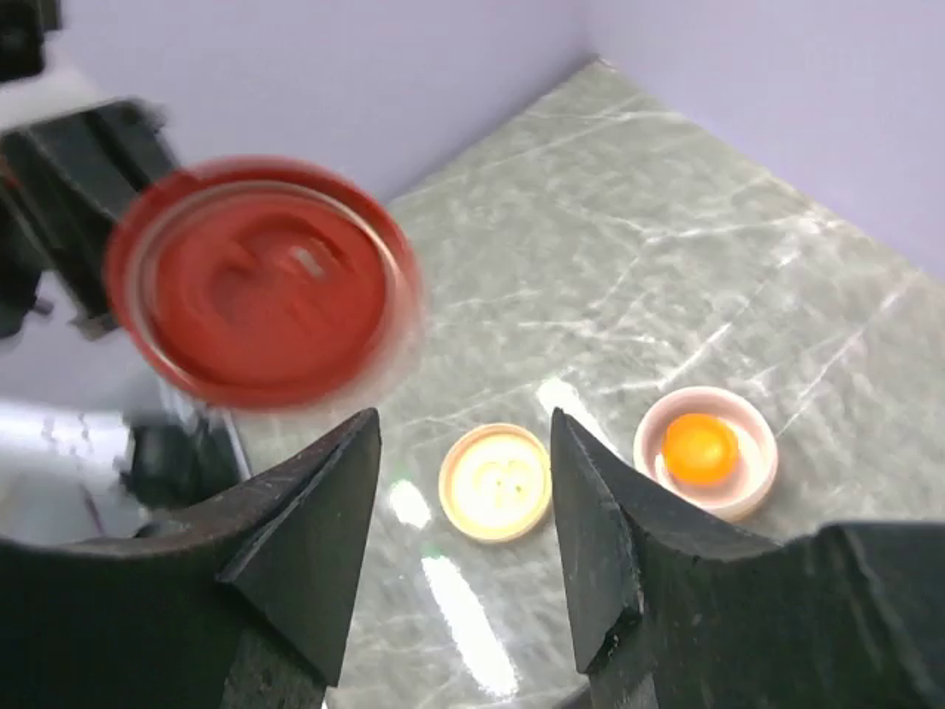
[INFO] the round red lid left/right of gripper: left
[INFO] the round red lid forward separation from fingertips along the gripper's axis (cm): 9.6
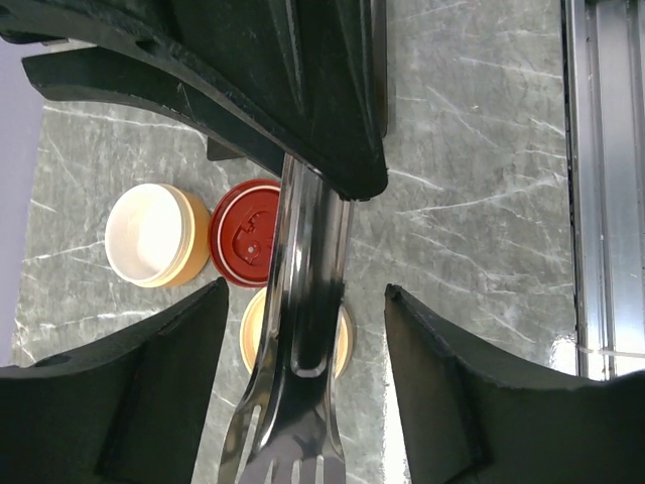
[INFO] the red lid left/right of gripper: left
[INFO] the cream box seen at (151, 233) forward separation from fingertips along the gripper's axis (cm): 22.3
